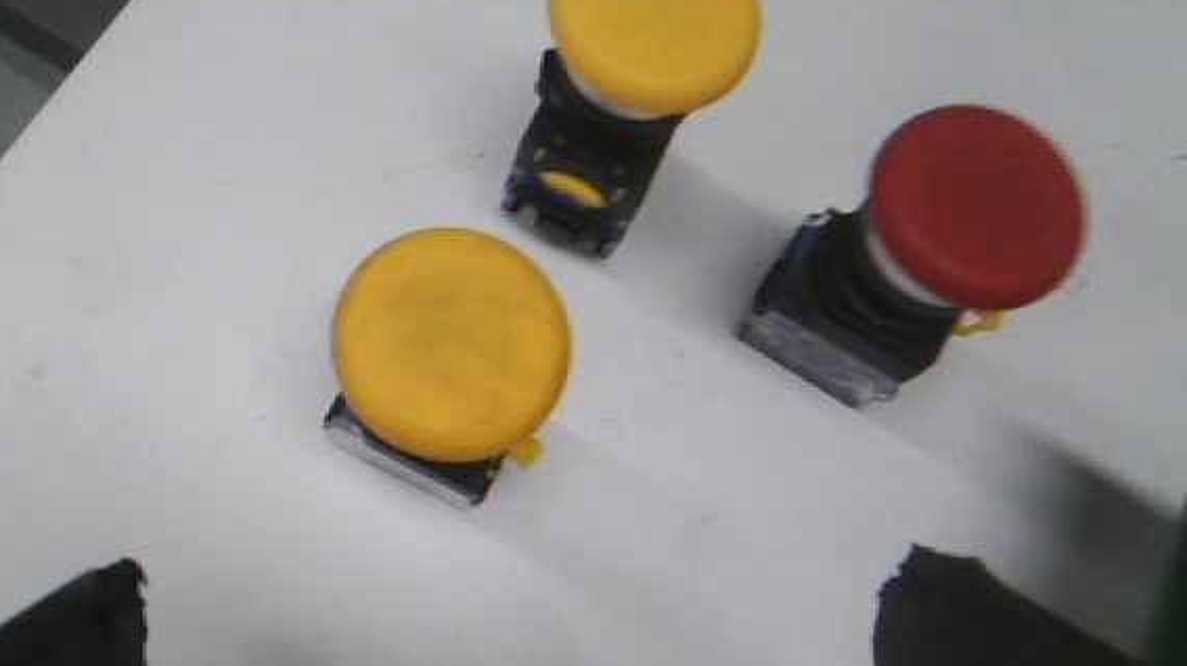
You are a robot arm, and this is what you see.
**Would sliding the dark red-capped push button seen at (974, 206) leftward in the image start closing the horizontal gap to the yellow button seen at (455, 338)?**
yes

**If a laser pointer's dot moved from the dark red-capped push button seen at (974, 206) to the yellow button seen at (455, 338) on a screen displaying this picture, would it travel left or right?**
left

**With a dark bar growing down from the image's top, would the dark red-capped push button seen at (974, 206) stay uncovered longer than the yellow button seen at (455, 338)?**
no

